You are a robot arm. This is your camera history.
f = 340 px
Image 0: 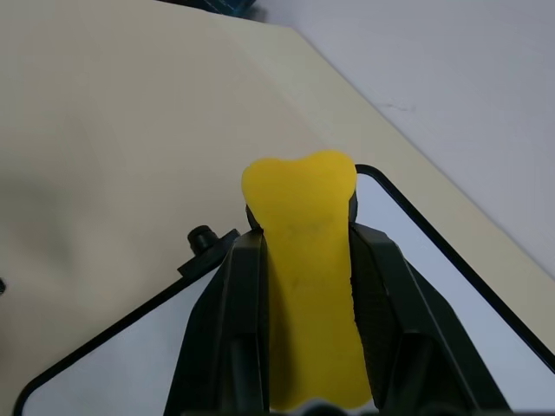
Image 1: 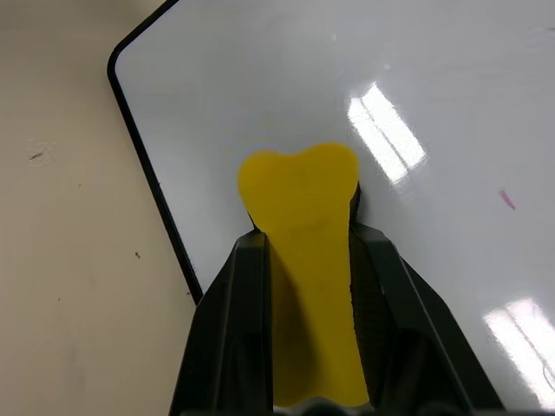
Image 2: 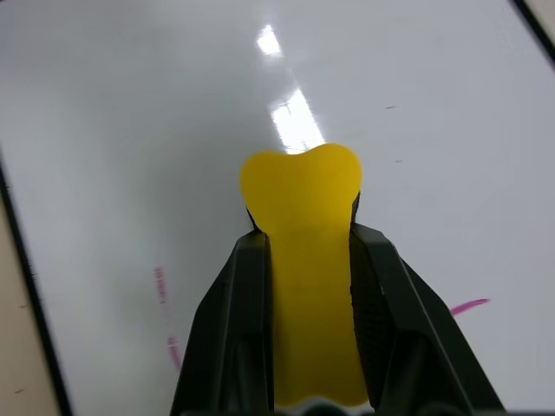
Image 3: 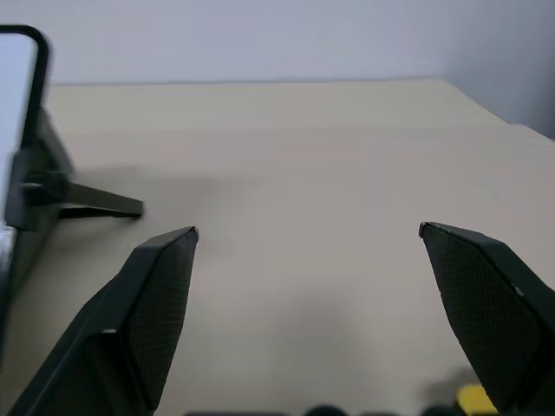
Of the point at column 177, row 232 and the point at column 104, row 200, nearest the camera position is the point at column 177, row 232.
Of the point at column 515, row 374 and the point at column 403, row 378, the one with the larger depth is the point at column 403, row 378.
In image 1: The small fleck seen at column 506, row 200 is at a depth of 3.6 inches.
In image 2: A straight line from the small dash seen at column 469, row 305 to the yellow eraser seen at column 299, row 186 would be 2.8 inches long.
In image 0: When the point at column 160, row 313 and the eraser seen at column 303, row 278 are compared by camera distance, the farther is the point at column 160, row 313.
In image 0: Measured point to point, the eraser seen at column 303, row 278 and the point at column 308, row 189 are 1.0 inches apart.
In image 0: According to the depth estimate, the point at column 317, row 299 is 3.5 inches from the camera.
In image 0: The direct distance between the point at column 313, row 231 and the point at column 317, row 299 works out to 0.7 inches.
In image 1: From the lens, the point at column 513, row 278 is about 3.5 inches away.
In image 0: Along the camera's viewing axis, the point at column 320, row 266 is 3.6 inches out.
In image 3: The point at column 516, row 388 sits 2.6 inches from the camera.
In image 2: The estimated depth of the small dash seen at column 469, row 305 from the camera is 4.4 inches.
